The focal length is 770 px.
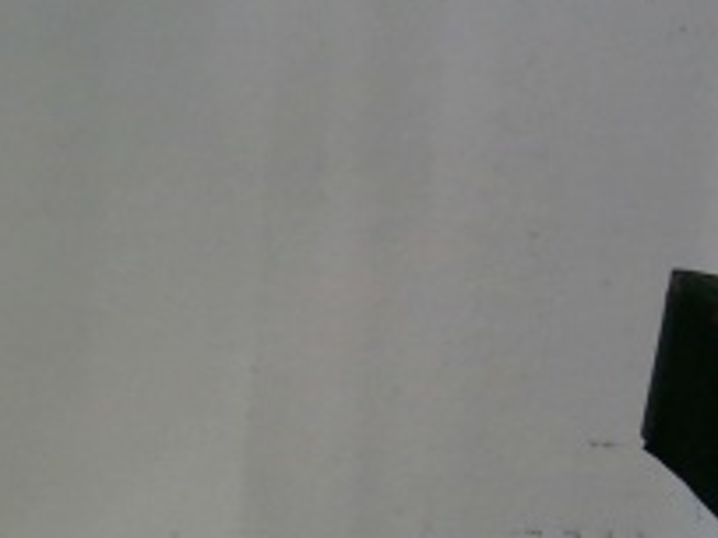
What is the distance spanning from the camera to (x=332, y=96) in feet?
0.71

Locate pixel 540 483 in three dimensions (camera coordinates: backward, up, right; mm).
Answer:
(-230, -61, 50)

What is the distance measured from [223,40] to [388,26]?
0.05 m

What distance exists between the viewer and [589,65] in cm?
21.9

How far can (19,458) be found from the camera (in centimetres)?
21.8

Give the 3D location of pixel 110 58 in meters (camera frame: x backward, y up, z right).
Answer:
(-0.210, 0.061, -0.071)

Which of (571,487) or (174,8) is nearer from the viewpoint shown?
(174,8)

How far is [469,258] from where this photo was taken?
0.22m

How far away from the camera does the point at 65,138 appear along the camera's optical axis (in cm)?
21.1

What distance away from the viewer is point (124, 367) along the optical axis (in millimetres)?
218

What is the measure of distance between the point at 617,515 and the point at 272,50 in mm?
163

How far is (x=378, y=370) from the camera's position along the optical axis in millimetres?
223

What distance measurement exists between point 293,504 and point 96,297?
8.4 centimetres

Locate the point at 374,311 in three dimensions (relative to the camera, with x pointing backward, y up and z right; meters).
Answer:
(-0.222, -0.012, 0.004)

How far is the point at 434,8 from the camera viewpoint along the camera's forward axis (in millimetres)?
215

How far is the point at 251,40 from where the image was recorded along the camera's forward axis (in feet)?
0.70

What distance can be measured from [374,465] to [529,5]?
0.14 metres

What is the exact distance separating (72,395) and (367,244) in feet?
0.32

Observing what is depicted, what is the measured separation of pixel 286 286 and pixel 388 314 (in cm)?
3.0
